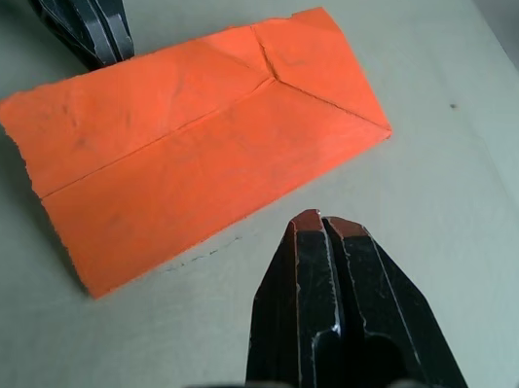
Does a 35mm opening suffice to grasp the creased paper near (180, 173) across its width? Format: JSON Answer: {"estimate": false}
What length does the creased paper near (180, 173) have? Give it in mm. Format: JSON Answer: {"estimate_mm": 152}
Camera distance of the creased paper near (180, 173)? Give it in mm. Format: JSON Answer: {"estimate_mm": 152}
